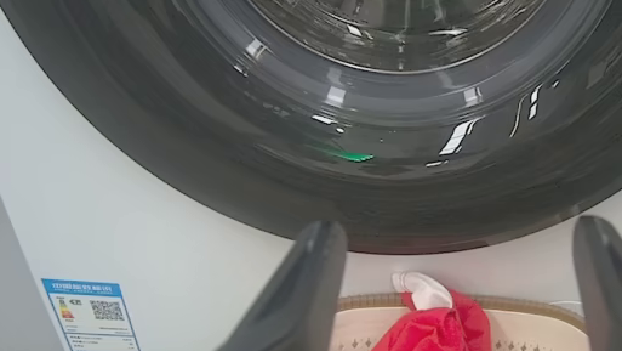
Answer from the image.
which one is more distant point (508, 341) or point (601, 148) Point (508, 341)
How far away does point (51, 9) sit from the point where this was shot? 398 millimetres
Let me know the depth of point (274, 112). 438 millimetres
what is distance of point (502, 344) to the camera 541 millimetres
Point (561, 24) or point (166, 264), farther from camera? Point (166, 264)
